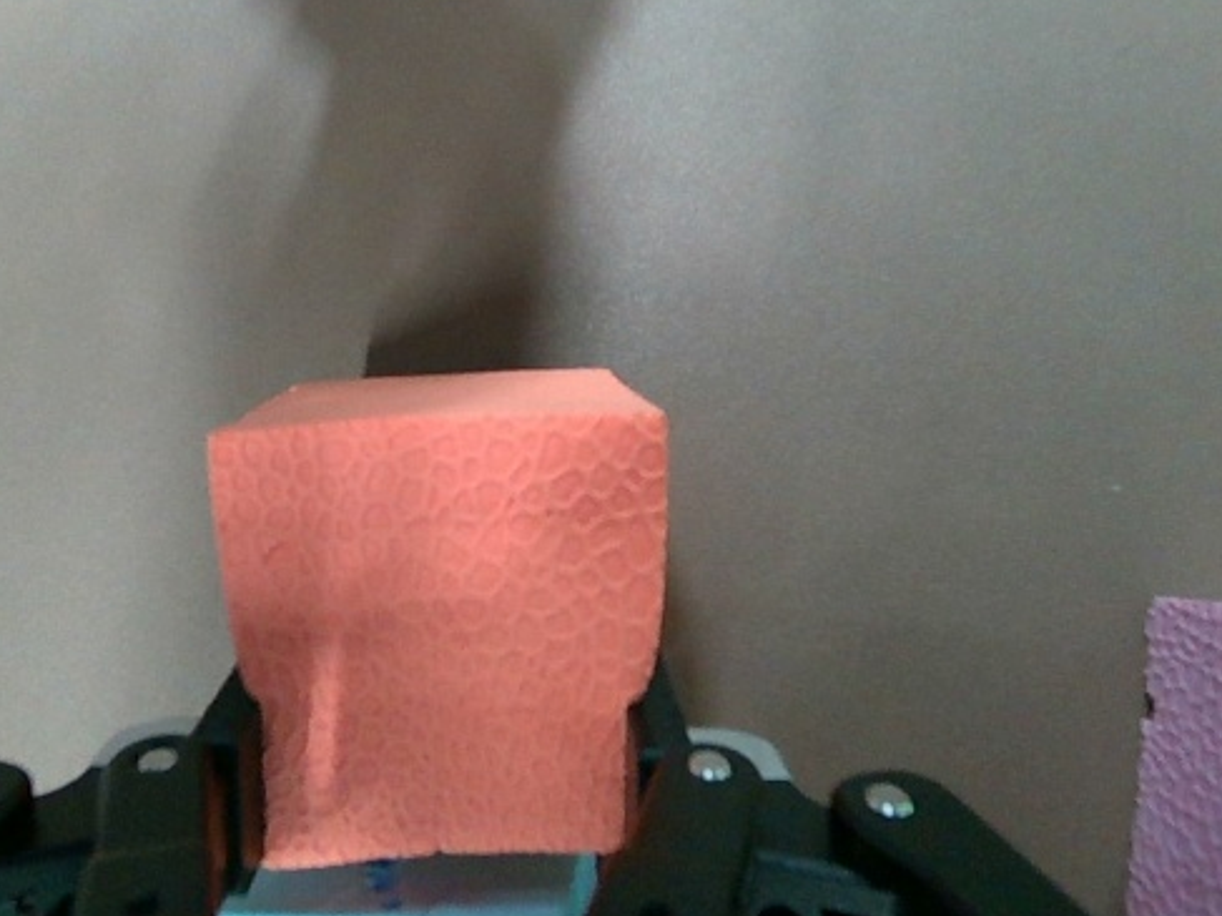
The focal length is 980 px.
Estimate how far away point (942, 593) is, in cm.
18.3
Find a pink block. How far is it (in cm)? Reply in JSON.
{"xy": [445, 540], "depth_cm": 12.5}
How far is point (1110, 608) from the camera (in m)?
0.18
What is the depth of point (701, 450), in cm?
19.4
